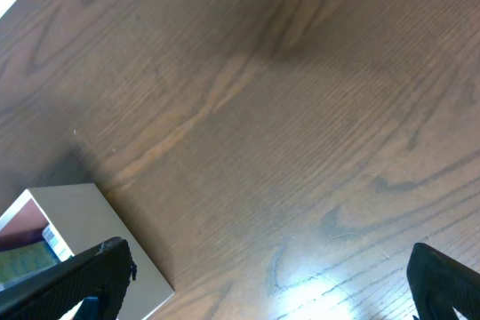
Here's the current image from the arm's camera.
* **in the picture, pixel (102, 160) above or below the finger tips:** above
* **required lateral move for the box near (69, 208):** left
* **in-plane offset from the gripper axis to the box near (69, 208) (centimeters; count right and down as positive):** -23, 12
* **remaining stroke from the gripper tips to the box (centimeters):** 21
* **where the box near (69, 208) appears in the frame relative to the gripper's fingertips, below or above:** above
